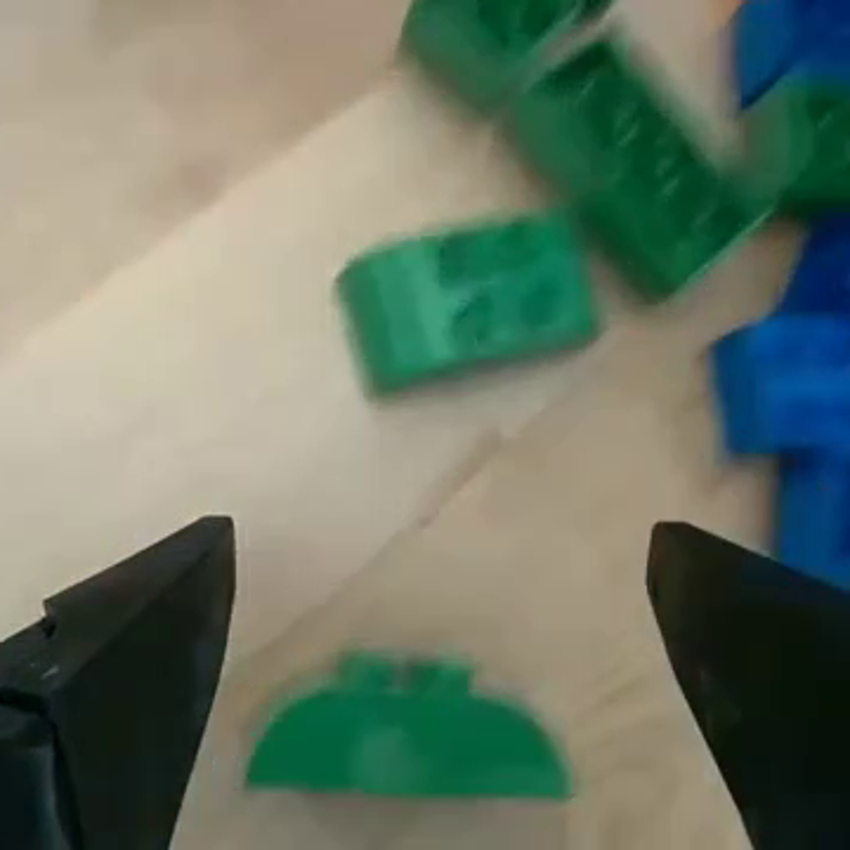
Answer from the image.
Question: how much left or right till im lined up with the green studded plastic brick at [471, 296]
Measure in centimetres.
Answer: 1.4 centimetres to the right

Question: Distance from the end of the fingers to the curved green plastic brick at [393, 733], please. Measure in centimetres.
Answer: roughly 5.6 centimetres

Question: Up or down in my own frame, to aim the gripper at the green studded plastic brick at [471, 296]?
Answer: up

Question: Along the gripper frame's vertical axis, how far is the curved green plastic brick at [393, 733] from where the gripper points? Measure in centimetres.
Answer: 5.1 centimetres down

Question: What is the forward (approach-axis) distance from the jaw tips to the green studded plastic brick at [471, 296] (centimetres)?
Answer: roughly 8.7 centimetres

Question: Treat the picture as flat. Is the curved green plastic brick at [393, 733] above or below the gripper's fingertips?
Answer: below

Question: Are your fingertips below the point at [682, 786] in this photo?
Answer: no

